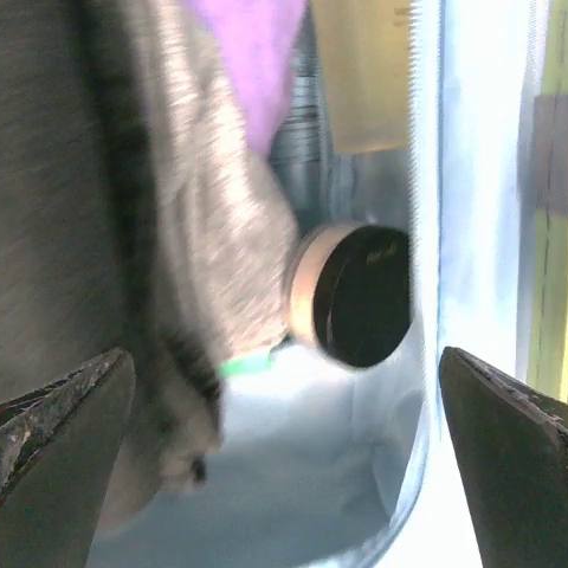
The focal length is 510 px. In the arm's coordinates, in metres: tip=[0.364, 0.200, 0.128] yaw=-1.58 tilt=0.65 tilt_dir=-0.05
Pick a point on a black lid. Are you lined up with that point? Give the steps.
Black lid: pixel (365, 295)
Where the gripper would land if lowered straight down: (283, 306)
Offset right in the picture: about 0.034 m
Offset up in the picture: about 0.003 m
Picture right, in the arm's axes = (cos(yaw), sin(yaw)) = (cos(-1.58), sin(-1.58)) = (-0.009, -1.000)
Picture up, in the arm's axes = (-sin(yaw), cos(yaw)) = (1.000, -0.009)
Move = offset right * picture right + offset up * picture up = 0.034 * (-0.009, -1.000) + 0.003 * (1.000, -0.009) = (0.003, -0.034) m
Goal = tip + move = (0.364, 0.200) + (0.003, -0.034) = (0.367, 0.166) m
Distance to move = sqrt(0.003^2 + (-0.034)^2) = 0.034 m
Lined up (within 0.02 m)? 0.034 >= 0.02, so no
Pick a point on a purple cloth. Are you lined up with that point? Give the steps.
Purple cloth: pixel (255, 58)
Where the gripper would land if lowered straight down: (283, 306)
Offset right in the picture: about -0.011 m
Offset up in the picture: about 0.093 m
Picture right, in the arm's axes = (cos(yaw), sin(yaw)) = (cos(-1.58), sin(-1.58)) = (-0.009, -1.000)
Picture up, in the arm's axes = (-sin(yaw), cos(yaw)) = (1.000, -0.009)
Move = offset right * picture right + offset up * picture up = -0.011 * (-0.009, -1.000) + 0.093 * (1.000, -0.009) = (0.093, 0.010) m
Goal = tip + move = (0.364, 0.200) + (0.093, 0.010) = (0.457, 0.210) m
Distance to move = sqrt(0.093^2 + 0.010^2) = 0.094 m
Lined up (within 0.02 m)? 0.094 >= 0.02, so no
